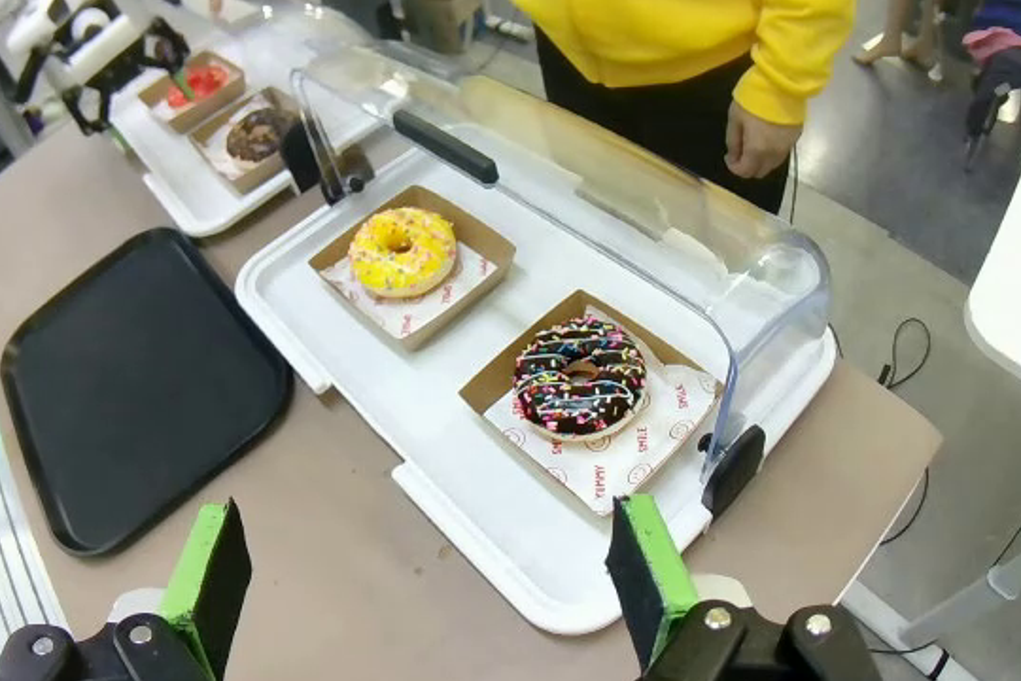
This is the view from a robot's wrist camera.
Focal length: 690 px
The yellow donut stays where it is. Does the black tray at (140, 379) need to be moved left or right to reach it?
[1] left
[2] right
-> [2]
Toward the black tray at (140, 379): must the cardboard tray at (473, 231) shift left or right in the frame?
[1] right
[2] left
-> [2]
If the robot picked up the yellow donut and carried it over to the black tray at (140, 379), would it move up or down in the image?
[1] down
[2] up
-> [1]
